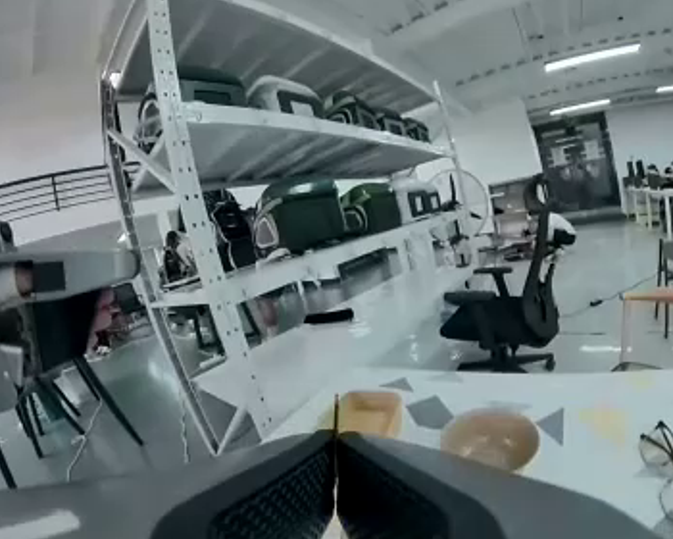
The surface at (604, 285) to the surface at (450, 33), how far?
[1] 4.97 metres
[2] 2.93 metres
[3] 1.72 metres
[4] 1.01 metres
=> 2
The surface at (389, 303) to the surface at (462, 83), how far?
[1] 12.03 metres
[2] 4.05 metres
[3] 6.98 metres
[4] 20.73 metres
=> 2
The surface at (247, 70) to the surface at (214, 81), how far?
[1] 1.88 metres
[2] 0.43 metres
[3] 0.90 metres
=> 2
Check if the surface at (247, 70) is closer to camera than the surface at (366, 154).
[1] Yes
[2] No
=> 1
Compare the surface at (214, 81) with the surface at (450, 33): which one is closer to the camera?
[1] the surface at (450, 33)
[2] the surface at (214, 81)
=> 2
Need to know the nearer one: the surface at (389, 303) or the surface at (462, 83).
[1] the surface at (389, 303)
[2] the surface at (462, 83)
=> 1
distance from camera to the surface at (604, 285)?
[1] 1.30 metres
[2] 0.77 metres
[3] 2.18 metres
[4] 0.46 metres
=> 3
